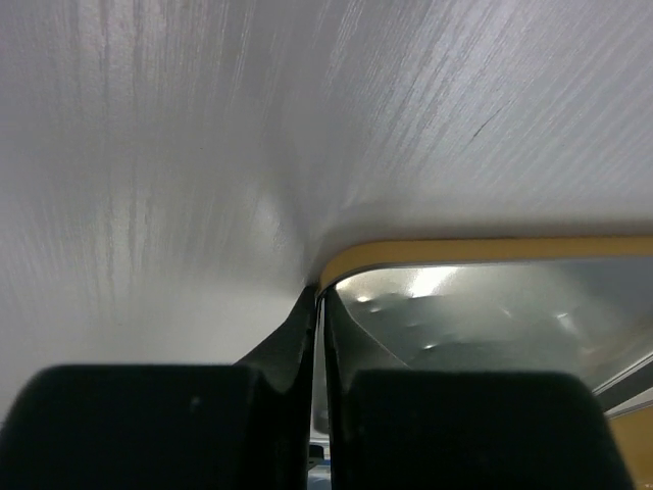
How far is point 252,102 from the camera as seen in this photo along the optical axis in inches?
3.45

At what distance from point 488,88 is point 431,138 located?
0.65 inches

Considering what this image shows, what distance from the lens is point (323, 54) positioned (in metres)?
0.08

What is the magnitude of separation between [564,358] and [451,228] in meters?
0.14

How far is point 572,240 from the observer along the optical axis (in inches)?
5.11

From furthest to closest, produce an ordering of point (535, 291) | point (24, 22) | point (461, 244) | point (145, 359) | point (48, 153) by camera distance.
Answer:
point (145, 359) → point (535, 291) → point (461, 244) → point (48, 153) → point (24, 22)

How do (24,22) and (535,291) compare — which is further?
(535,291)

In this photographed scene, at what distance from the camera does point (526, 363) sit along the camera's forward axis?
0.21 metres

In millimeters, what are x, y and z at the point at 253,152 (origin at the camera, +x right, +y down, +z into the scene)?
(-18, -23, 98)

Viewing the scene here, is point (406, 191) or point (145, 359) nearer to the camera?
point (406, 191)

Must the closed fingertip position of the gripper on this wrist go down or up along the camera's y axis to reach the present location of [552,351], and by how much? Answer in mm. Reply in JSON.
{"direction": "down", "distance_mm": 34}

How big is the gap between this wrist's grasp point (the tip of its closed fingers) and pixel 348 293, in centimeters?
1.3

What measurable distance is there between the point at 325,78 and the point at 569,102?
0.186ft

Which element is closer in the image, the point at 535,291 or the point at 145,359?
the point at 535,291

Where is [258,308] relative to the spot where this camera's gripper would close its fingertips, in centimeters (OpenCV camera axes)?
(-2.3, 0.5, 0.5)

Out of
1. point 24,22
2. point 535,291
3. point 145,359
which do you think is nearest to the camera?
point 24,22

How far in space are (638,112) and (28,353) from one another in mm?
234

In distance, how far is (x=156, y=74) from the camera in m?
0.08

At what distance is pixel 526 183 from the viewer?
0.362ft

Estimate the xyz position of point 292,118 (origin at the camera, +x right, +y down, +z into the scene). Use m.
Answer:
(-0.008, -0.029, 0.091)

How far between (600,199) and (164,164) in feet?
0.40

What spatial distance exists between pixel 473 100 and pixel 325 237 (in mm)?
56

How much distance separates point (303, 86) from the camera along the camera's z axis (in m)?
0.09

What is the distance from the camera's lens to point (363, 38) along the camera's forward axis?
7.8 cm

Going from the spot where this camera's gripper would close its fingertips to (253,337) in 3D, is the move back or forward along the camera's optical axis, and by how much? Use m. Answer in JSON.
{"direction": "forward", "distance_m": 0.023}

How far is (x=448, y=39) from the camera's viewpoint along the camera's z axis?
7.9 cm

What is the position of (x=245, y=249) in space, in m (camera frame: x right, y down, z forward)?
(-0.026, 0.001, 0.127)
